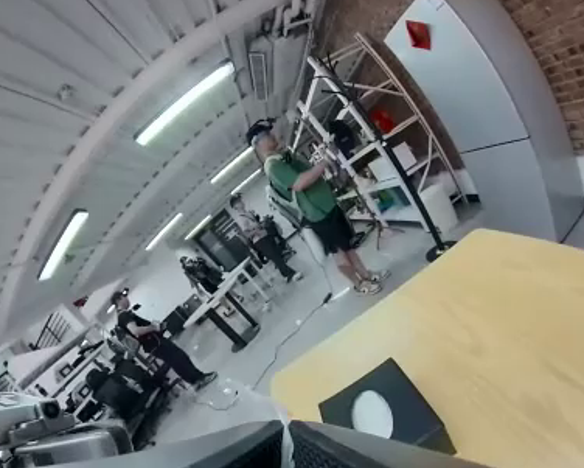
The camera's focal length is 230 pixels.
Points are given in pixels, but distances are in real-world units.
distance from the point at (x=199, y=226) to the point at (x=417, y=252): 14.7 feet.
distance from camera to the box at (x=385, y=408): 0.6 feet.
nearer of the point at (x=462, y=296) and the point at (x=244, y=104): The point at (x=462, y=296).
